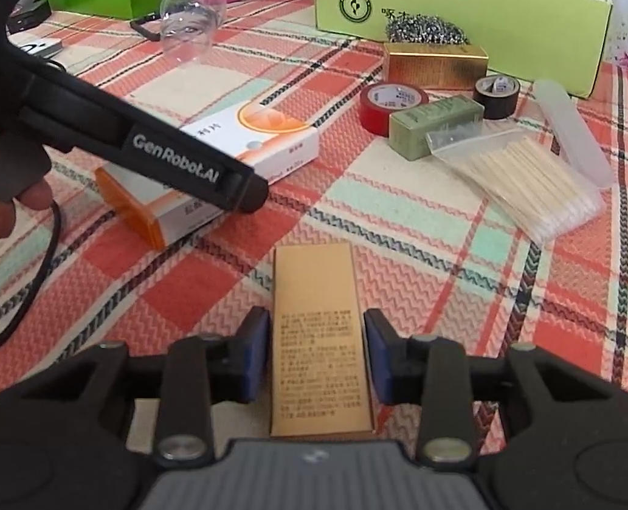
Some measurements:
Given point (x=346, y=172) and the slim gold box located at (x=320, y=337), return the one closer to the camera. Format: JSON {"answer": "slim gold box located at (x=320, y=337)"}
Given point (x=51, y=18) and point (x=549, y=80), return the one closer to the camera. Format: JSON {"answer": "point (x=549, y=80)"}
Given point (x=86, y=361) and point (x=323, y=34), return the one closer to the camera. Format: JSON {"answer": "point (x=86, y=361)"}
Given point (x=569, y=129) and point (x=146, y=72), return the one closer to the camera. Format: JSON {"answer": "point (x=569, y=129)"}
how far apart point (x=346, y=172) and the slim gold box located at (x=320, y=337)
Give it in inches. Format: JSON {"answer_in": 5.6}
